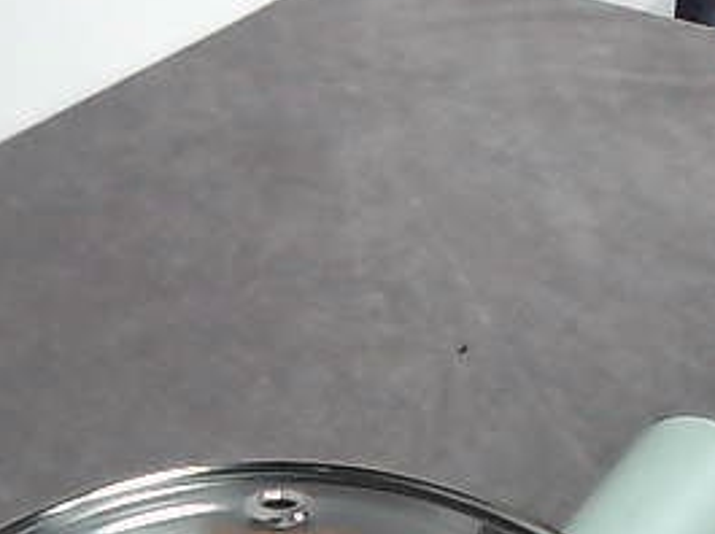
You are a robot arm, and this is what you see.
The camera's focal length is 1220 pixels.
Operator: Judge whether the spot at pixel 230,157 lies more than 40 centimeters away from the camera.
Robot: yes
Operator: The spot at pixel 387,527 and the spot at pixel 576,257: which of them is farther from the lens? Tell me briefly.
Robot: The spot at pixel 576,257, by depth.
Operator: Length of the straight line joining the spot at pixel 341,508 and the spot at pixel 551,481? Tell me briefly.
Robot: roughly 22.1 centimeters
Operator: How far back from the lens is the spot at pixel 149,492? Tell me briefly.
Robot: Looks like 23.6 centimeters.
